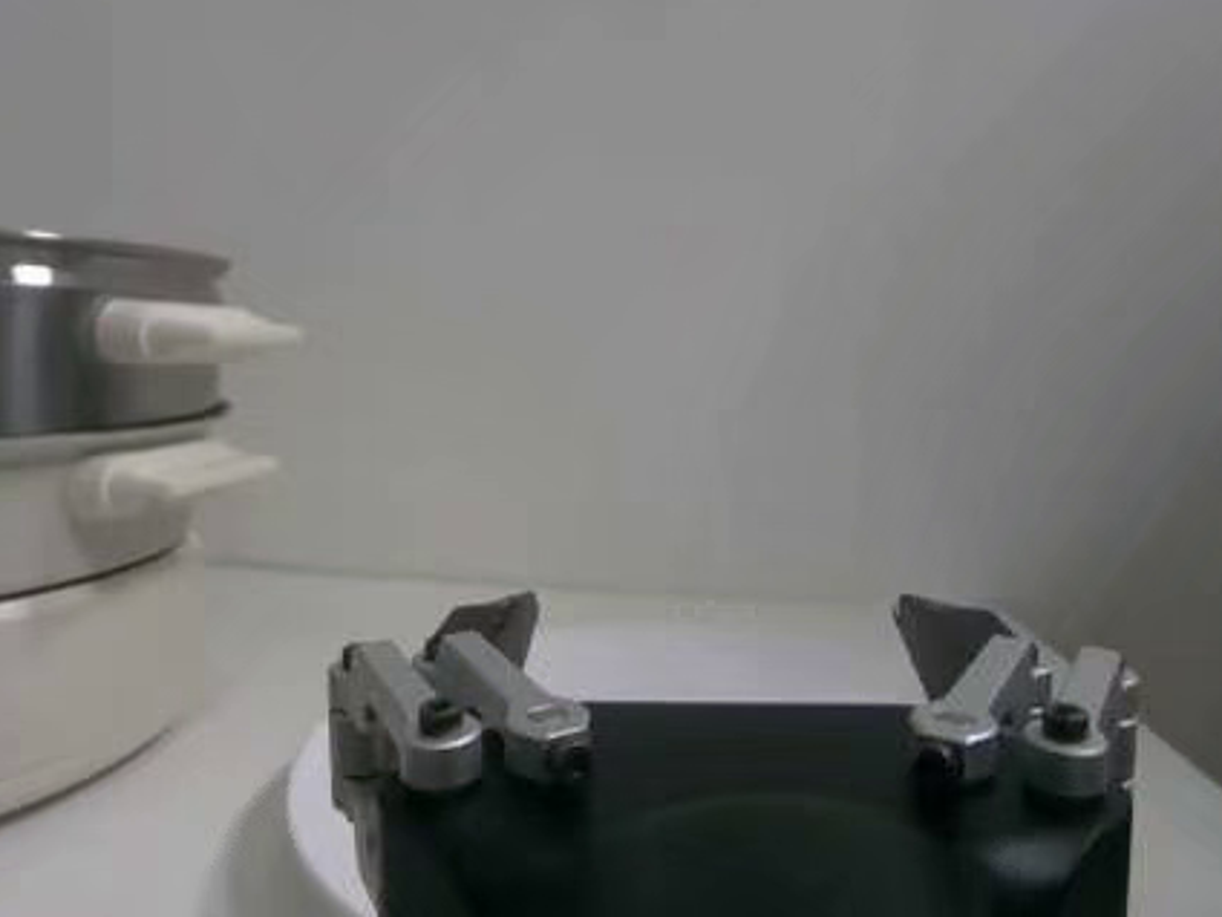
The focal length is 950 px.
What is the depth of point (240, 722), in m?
0.46
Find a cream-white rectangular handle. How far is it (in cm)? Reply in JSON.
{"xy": [151, 333], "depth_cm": 35.7}
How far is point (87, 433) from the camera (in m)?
0.35
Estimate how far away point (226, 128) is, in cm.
69.3
